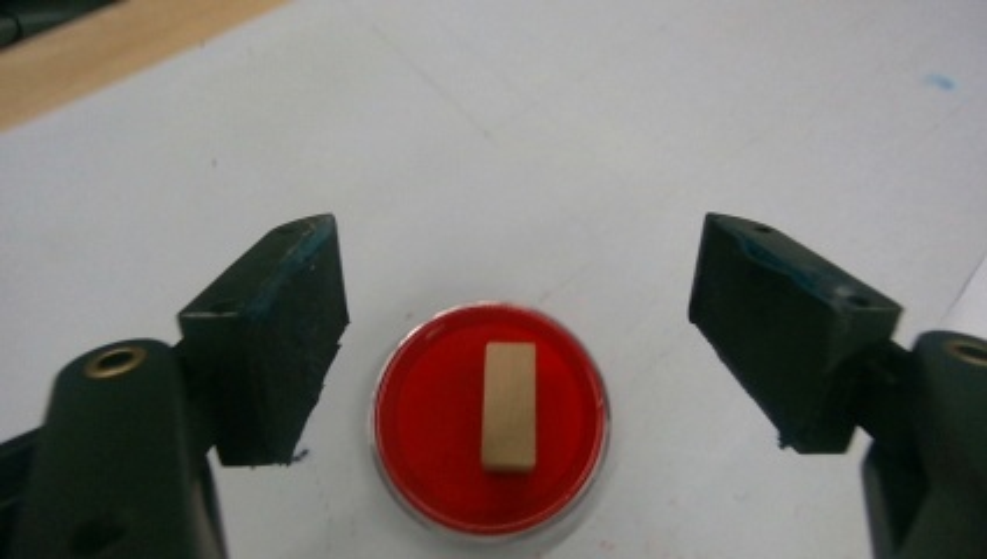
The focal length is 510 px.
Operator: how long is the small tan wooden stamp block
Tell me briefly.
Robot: In real life, the small tan wooden stamp block is about 3.7 cm long.
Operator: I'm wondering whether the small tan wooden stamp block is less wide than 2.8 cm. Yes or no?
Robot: yes
